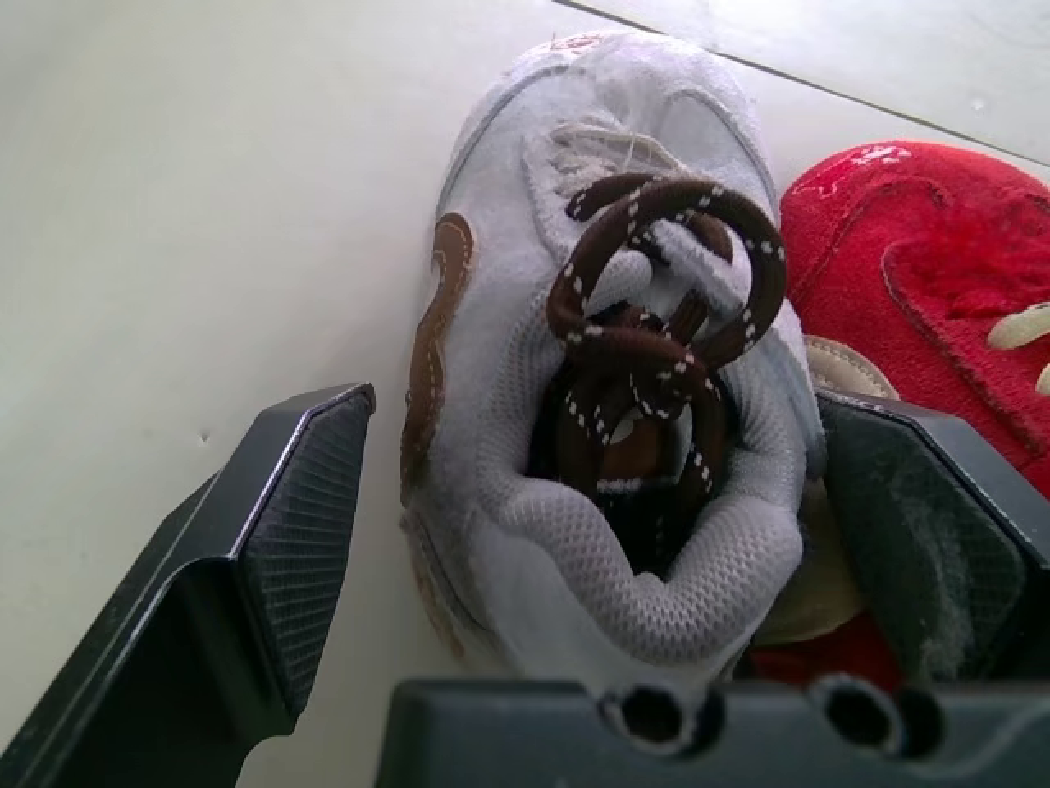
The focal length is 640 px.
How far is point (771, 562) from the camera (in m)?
0.069
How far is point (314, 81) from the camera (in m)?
0.169
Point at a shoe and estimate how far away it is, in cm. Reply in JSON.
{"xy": [611, 442], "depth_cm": 8.0}
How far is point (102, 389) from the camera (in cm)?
12.3
